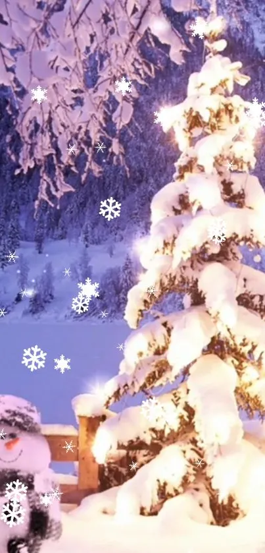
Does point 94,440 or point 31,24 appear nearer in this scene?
point 31,24

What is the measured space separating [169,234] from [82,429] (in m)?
2.12

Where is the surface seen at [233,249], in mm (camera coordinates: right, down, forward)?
(962, -256, 6242)

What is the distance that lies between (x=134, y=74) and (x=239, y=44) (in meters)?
1.76

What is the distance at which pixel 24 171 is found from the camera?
372cm

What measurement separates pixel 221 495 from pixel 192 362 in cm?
138

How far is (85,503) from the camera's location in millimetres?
6141

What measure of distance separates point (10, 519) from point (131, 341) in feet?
6.53

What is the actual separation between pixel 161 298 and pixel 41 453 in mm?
1986

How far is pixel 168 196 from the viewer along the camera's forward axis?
242 inches

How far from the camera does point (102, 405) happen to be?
21.0 ft

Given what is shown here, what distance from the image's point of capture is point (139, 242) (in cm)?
643

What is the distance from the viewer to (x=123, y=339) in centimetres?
3662

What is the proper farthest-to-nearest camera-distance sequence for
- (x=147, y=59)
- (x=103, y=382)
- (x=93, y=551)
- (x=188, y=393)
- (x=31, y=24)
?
(x=103, y=382)
(x=188, y=393)
(x=93, y=551)
(x=147, y=59)
(x=31, y=24)

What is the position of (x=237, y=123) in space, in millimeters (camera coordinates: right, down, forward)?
(973, -1420, 6117)

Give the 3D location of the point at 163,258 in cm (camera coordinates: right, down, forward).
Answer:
(28, -16, 599)

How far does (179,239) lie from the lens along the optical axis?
5703mm

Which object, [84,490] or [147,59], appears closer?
[147,59]

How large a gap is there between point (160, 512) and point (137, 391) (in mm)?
1067

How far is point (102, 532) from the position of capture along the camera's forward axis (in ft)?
18.1

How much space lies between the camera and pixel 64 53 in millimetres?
3115

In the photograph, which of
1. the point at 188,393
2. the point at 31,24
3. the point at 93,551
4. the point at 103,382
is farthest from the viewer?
the point at 103,382

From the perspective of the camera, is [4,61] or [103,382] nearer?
[4,61]
